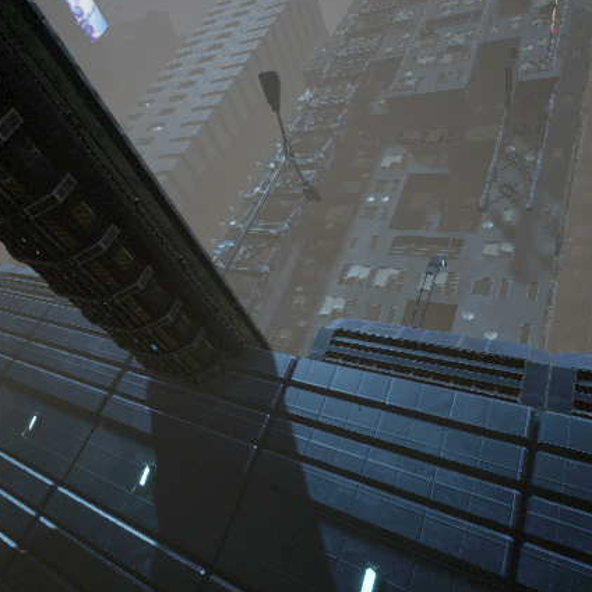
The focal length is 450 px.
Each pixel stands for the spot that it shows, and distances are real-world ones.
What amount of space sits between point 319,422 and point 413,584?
401 cm

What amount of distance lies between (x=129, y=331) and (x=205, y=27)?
77.4 meters

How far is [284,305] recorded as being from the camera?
109 feet

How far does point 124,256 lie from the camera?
373 inches

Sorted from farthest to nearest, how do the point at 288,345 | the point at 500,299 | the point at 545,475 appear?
1. the point at 288,345
2. the point at 500,299
3. the point at 545,475

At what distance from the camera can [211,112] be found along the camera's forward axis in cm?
5526

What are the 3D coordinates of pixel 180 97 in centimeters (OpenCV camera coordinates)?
(-1621, -2749, 6181)

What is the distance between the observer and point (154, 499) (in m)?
11.9

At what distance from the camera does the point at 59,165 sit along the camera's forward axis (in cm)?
805

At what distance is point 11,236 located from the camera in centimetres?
870

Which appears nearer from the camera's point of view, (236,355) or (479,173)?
(236,355)

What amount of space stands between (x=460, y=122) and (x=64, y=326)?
35.1m

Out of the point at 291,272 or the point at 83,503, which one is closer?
the point at 83,503

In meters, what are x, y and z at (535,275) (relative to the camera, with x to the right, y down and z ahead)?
(14.16, -1.13, 28.68)

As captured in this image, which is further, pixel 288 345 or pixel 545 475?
pixel 288 345

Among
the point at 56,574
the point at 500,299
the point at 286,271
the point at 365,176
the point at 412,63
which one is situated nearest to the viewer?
the point at 56,574

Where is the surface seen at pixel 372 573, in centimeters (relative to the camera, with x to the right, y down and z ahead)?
(156, 582, 934)

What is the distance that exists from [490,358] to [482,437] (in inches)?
93.9

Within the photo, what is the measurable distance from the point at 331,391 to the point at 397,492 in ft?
9.76

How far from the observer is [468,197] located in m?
40.3

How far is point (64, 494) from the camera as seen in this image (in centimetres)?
1254

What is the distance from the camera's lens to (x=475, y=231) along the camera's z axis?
37953 mm

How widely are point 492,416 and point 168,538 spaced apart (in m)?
8.54
